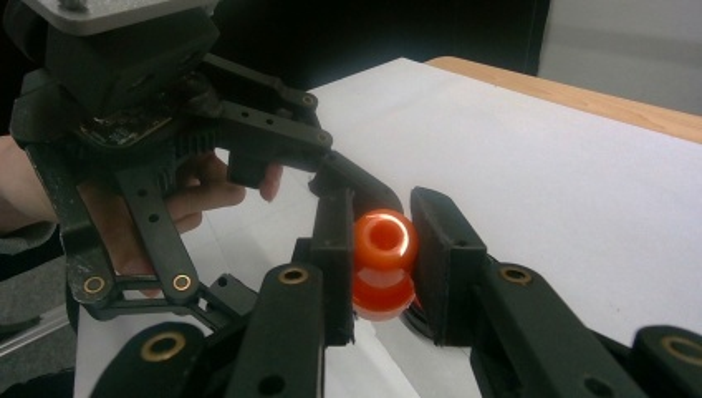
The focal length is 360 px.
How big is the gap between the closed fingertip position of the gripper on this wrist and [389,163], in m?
0.25

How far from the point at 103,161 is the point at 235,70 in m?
0.06

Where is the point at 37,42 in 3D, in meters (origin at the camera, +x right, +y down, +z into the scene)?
(-0.086, -0.043, 0.098)

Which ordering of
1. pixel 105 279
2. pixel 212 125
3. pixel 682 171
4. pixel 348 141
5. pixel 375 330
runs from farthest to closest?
pixel 348 141
pixel 682 171
pixel 375 330
pixel 212 125
pixel 105 279

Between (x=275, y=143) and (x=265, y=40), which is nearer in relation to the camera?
(x=275, y=143)

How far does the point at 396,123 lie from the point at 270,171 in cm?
28.7

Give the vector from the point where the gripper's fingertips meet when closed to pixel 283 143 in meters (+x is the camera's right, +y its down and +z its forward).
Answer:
(-0.036, -0.029, 0.033)

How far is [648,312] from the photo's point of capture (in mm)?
200

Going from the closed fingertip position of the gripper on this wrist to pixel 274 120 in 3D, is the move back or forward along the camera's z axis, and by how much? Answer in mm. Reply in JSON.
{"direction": "forward", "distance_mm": 31}

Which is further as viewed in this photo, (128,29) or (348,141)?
(348,141)

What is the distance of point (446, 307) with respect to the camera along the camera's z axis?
7.5cm

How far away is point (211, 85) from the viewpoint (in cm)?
14.1

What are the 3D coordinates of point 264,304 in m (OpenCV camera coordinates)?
(-0.015, 0.018, 0.060)

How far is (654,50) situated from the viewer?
124.5 cm

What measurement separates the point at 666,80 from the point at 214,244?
1.61m

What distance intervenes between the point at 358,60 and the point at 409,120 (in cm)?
30.1

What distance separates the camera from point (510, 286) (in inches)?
2.58

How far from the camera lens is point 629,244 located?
9.44 inches

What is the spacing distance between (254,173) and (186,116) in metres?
0.04

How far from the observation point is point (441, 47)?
87.1 cm

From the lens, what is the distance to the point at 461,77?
19.96 inches

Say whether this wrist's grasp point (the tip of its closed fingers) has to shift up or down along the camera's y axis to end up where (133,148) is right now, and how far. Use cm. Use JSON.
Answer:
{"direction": "up", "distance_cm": 2.3}

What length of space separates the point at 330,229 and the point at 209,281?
0.22 metres

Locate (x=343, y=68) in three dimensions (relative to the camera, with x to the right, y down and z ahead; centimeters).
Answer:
(-1.2, -23.4, 65.0)

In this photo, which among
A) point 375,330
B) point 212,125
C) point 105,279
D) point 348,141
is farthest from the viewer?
point 348,141

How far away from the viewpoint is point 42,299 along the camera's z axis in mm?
1256

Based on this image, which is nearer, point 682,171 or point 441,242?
point 441,242
